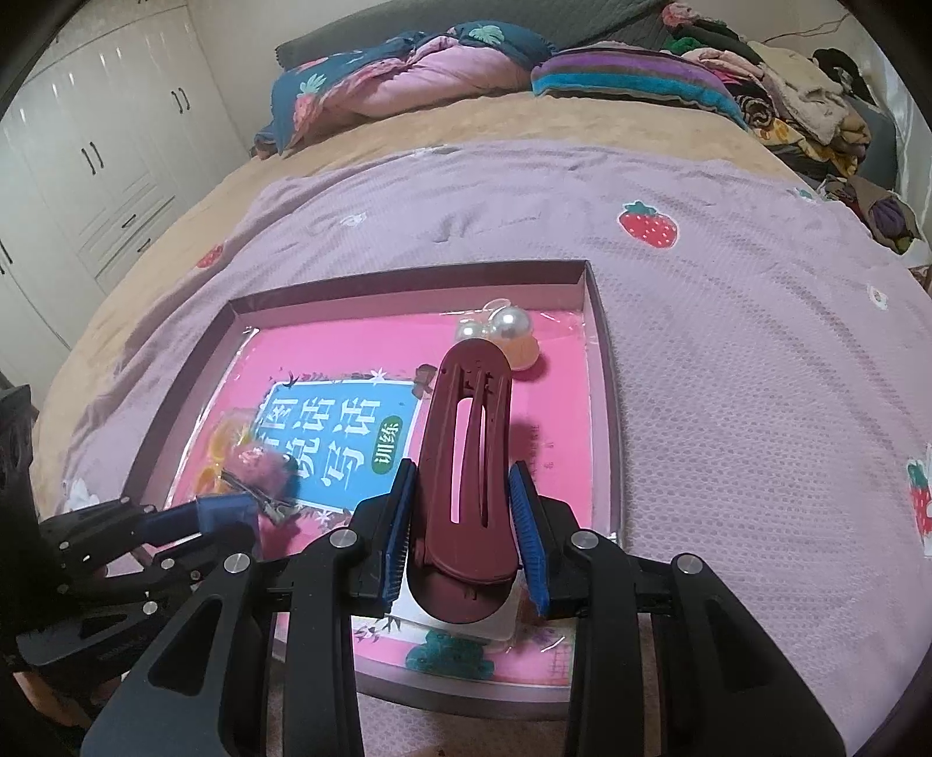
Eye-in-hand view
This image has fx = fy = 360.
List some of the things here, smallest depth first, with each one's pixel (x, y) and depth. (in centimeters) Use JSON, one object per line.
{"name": "shallow pink box", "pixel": [565, 419], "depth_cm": 18.1}
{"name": "pearl hair tie", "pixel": [509, 326], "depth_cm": 18.4}

